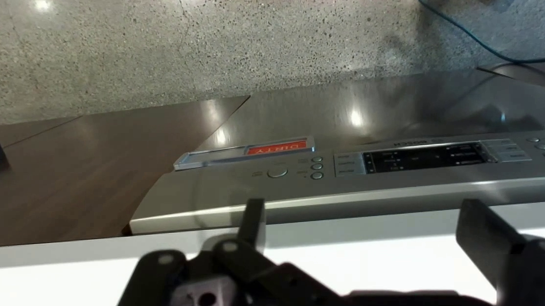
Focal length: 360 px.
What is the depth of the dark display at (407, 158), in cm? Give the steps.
Physical span ~ 11.2 cm
Opposite edges: (364, 163), (480, 152)
Span in pixels = sqrt((480 - 364)**2 + (163 - 152)**2) = 117 px
Depth = focal length * physical span / span in pixels = 360 * 11.2 / 117 = 34.5 cm
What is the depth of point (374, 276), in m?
0.300
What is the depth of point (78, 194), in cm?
47.1
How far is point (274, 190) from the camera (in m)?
0.346
